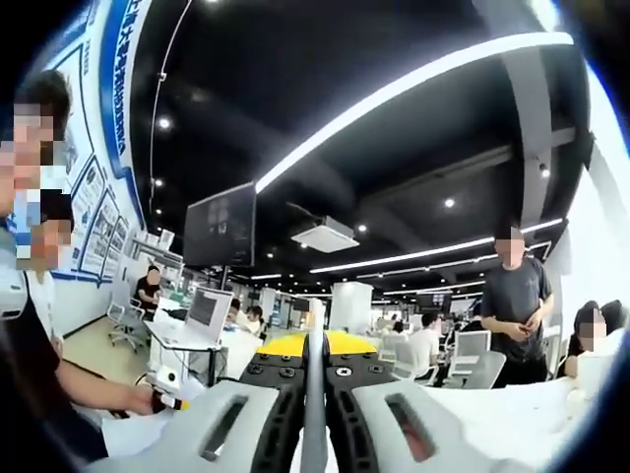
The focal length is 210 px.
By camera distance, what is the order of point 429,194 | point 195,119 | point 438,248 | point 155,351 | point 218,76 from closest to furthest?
point 155,351 < point 218,76 < point 195,119 < point 429,194 < point 438,248

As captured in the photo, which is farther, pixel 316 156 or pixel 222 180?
pixel 222 180

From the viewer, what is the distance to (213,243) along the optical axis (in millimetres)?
870

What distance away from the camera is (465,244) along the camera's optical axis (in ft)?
10.445

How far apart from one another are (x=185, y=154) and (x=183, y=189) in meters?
1.009

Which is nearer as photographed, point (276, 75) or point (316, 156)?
point (276, 75)

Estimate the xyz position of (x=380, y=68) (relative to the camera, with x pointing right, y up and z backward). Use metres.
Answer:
(0.569, 1.491, -1.285)

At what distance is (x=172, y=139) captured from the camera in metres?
2.143

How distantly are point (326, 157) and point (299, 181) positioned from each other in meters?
0.616

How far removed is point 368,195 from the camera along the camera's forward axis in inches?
117.26

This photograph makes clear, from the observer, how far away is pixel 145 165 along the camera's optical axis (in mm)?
2419

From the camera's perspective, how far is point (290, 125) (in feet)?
6.634

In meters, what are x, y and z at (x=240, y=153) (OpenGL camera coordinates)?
(-0.972, 1.126, -2.424)

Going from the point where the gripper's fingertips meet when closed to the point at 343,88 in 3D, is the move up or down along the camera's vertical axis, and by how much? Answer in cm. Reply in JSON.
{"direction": "up", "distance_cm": 146.4}

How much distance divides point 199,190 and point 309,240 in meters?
2.209

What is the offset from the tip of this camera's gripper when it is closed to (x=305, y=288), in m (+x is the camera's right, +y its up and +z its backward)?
(-0.280, -1.310, -5.598)

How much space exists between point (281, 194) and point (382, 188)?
1.551m

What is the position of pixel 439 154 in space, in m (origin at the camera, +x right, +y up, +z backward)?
(1.514, 1.040, -2.050)

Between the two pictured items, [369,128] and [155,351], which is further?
[369,128]

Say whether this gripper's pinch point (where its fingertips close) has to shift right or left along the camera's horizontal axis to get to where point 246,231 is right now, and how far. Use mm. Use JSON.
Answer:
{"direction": "left", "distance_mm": 278}

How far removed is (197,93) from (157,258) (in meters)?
4.398

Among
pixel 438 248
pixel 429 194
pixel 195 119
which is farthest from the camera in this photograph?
pixel 438 248

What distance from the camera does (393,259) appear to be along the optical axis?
4.408 metres

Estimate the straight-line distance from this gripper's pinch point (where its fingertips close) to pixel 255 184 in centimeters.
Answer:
76.7

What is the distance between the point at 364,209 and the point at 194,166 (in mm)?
2809

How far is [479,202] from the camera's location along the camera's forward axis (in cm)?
256.4

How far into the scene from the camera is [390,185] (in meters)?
2.712
